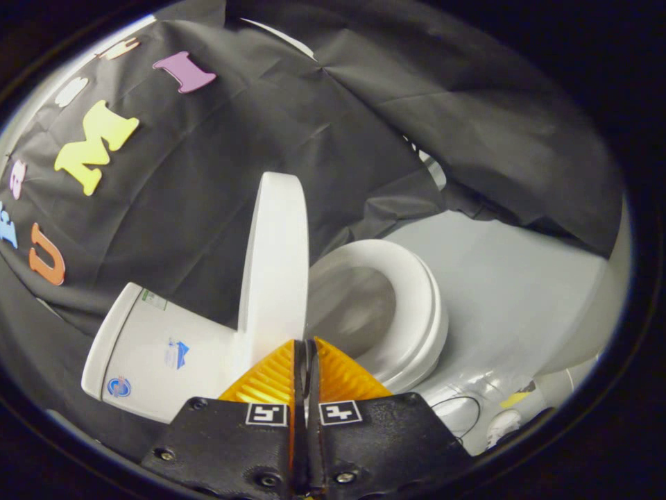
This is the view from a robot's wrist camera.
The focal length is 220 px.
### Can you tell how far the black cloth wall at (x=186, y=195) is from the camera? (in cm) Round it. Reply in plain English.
The black cloth wall at (x=186, y=195) has a depth from the camera of 70 cm.

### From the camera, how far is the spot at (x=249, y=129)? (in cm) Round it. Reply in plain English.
The camera sees the spot at (x=249, y=129) at a depth of 69 cm.

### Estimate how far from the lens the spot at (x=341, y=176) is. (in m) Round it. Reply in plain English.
From the lens, the spot at (x=341, y=176) is about 0.89 m away.

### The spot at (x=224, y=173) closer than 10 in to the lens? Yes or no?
No

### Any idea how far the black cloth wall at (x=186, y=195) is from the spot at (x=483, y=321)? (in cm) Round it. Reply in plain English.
The segment joining the black cloth wall at (x=186, y=195) and the spot at (x=483, y=321) has a length of 113 cm.

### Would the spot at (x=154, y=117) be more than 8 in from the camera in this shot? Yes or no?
Yes

